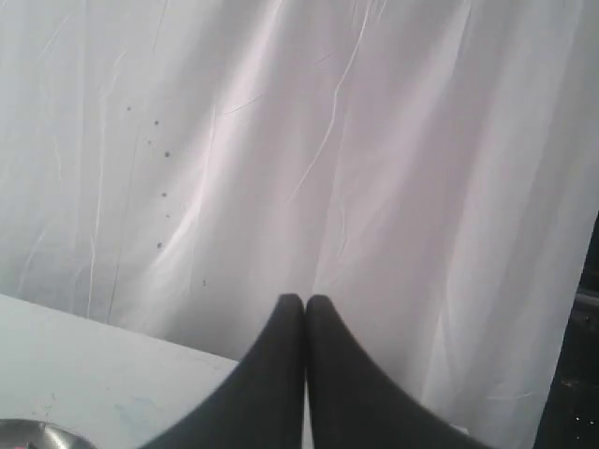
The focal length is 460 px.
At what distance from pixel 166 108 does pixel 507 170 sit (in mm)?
600

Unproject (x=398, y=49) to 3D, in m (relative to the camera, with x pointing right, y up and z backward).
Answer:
(0.163, 0.250, -0.758)

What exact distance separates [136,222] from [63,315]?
216 mm

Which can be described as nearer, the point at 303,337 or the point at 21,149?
the point at 303,337

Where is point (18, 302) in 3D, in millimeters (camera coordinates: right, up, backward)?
(-530, -190, -881)

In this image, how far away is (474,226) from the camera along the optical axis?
783 millimetres

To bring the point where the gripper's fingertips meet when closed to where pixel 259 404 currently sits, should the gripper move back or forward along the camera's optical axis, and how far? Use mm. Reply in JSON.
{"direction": "back", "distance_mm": 52}

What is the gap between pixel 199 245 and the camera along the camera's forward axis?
0.870 m

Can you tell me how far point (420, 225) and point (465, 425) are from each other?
1.237 ft

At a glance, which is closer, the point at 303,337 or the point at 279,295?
the point at 303,337

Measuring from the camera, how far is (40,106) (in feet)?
2.891

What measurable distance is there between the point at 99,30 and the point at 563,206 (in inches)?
33.69

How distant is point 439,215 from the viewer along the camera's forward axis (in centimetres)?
79.4

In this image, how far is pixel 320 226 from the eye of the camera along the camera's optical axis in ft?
2.724

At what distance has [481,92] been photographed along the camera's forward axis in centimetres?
75.1

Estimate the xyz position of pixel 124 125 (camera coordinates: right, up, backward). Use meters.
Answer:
(-0.325, 0.142, -0.863)

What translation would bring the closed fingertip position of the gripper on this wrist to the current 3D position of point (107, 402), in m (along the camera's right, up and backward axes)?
(-0.279, -0.257, -0.555)

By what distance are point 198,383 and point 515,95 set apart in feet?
2.253

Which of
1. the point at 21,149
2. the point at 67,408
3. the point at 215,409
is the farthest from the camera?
the point at 21,149

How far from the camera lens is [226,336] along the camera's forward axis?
89.6cm

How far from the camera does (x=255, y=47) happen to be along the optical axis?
0.796m

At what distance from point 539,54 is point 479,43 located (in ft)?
0.298

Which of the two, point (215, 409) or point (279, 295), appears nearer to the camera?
point (215, 409)

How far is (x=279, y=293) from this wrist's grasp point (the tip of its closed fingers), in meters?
0.760

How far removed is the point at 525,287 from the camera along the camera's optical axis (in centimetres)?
78.7

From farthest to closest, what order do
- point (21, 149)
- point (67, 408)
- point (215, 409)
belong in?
point (21, 149) → point (67, 408) → point (215, 409)

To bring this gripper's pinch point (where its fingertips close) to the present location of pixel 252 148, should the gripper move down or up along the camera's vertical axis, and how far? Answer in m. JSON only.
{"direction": "up", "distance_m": 0.130}
